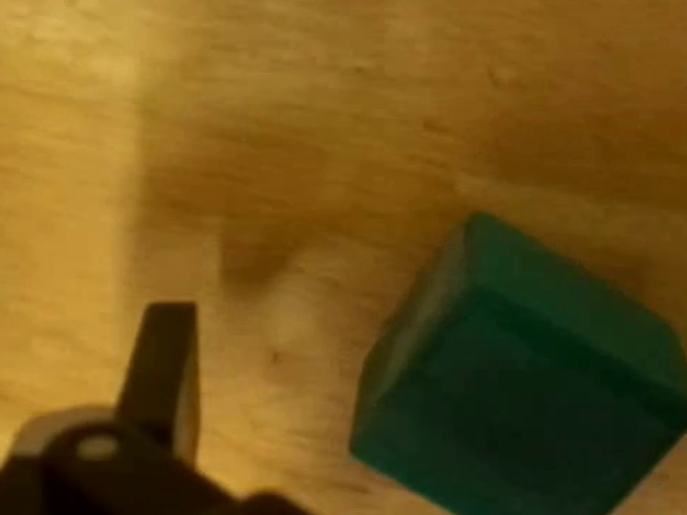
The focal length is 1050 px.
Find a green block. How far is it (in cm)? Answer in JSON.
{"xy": [525, 387], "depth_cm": 15.1}
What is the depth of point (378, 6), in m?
0.171
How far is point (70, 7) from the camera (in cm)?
17.9
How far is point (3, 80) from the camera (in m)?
0.186
